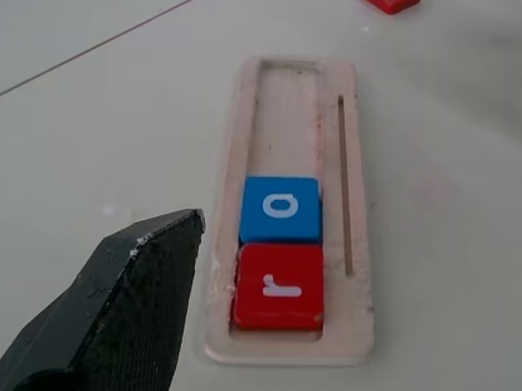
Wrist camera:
estimated width of the wooden tray @ x=296, y=113 (centimeters) = 6.0
the wooden tray @ x=296, y=113 z-depth (centimeters) = 23.9
